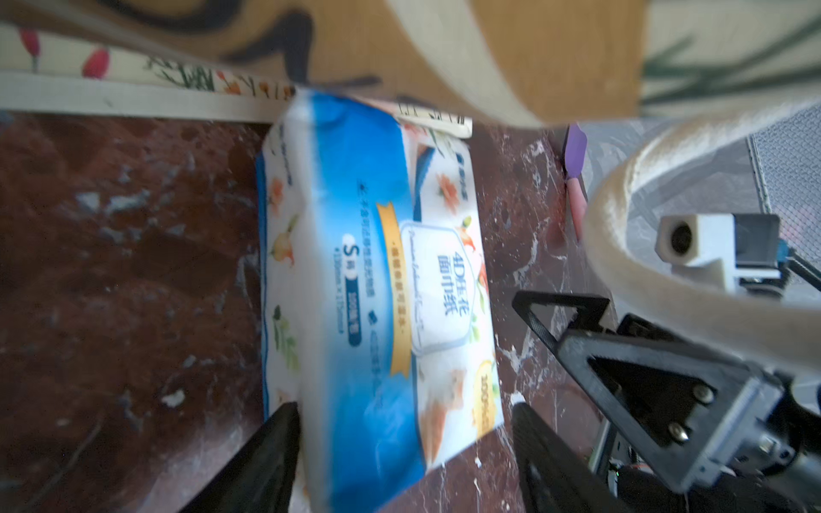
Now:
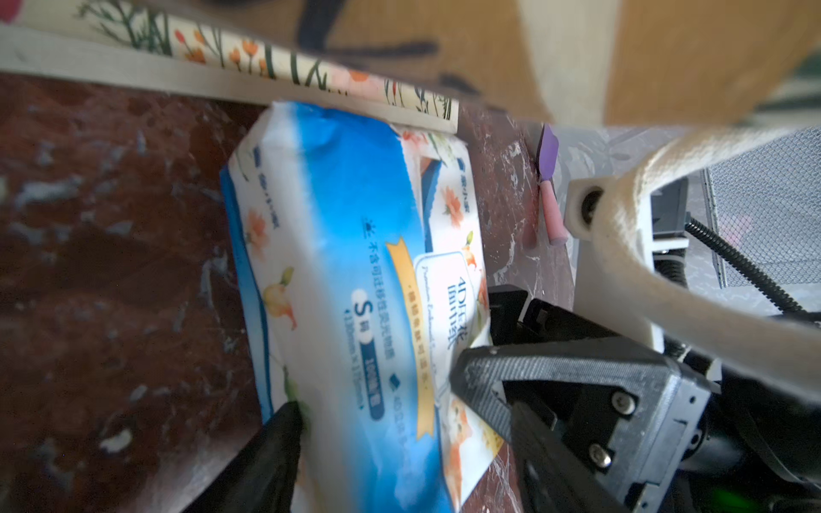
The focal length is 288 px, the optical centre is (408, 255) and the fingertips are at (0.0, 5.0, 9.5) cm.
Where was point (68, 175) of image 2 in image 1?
[140, 190]
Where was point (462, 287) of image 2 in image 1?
[459, 263]
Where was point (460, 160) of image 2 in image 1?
[458, 155]
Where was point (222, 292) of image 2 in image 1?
[253, 282]
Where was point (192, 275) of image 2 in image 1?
[230, 268]
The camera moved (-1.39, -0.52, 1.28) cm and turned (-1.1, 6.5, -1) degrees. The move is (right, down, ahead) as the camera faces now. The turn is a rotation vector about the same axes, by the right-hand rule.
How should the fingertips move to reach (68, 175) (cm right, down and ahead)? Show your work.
Match in image 1: (140, 190)
Lens distortion: small
Without the rotation = (140, 190) rotated by (1.1, -6.5, 1) degrees = (71, 170)
Shift in y = 170 - 175 = -5 px, too small to triangulate
Estimated depth: about 8.5 cm
Right of the camera: about -10.1 cm
Down from the camera: about -2.2 cm
Offset = (right, down, depth) - fingertips = (-10.1, -2.2, 8.5) - (0.0, 5.0, 9.5) = (-10.1, -7.2, -1.0) cm
If I closed now, would that point be between the fingertips? no
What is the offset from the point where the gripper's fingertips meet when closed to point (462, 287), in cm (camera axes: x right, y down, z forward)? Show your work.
Match in image 1: (459, 263)
Lens distortion: small
Without the rotation = (459, 263) rotated by (1.1, -6.5, 1) degrees = (426, 258)
Shift in x = 426 - 462 = -36 px
Pixels from centre = 426 - 408 = 18 px
Depth = (focal length * move right - pixels from centre * move ahead) / shift = (288 * (-1.39) - 18 * 1.28) / (-36) = (-400.32 - 23.04) / (-36) = -423.36 / (-36) = 11.8 cm
Right of the camera = (x - centre x) * depth / focal length = (462 - 408) * 11.8 / 288 = 2.2 cm
Down from the camera = (y - centre y) * depth / focal length = (287 - 255) * 11.8 / 288 = 1.3 cm
Offset = (right, down, depth) - fingertips = (2.2, 1.3, 11.8) - (0.0, 5.0, 9.5) = (2.2, -3.7, 2.3) cm
If I closed now, would that point be between the fingertips? no
